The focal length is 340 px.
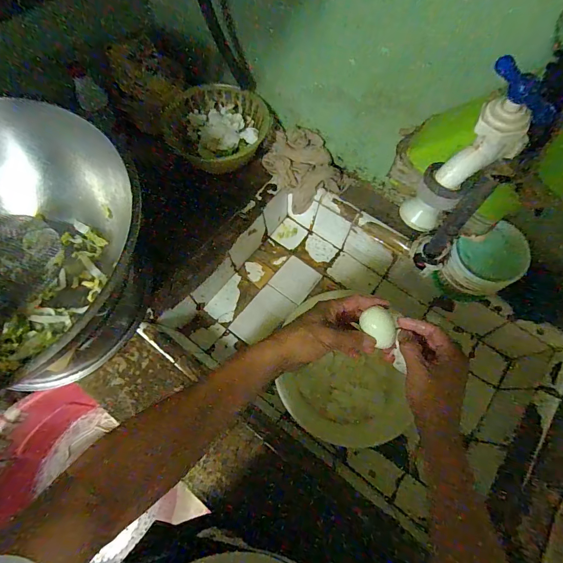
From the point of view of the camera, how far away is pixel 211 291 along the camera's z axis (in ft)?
2.270

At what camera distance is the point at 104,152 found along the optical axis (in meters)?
0.504

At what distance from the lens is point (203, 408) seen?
532mm

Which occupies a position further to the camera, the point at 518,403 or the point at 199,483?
the point at 518,403

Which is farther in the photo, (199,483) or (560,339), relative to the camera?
(560,339)

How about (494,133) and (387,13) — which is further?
(387,13)

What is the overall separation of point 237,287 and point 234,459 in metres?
0.332

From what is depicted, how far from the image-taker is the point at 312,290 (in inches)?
29.05

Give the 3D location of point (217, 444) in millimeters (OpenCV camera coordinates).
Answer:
(-93, 239, 506)

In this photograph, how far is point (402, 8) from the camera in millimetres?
522

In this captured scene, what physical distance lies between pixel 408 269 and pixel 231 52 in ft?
1.749

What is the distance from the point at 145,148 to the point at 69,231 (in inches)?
7.71

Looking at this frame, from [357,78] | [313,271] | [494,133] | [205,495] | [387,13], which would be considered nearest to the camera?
[494,133]

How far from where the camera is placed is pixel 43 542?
0.397 metres

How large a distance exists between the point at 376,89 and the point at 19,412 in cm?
94.0

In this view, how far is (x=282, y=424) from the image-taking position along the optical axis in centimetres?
53.6

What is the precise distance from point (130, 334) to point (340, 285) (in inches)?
16.65

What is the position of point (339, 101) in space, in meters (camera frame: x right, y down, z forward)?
(0.108, -0.333, 0.633)

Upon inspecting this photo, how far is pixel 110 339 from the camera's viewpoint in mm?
554

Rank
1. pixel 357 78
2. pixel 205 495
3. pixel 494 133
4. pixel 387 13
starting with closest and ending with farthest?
pixel 494 133 < pixel 205 495 < pixel 387 13 < pixel 357 78

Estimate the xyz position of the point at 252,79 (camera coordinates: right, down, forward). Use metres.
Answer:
(-0.056, -0.385, 0.651)

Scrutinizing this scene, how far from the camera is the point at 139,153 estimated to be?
59.6cm

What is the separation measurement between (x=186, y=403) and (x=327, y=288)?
1.195 feet
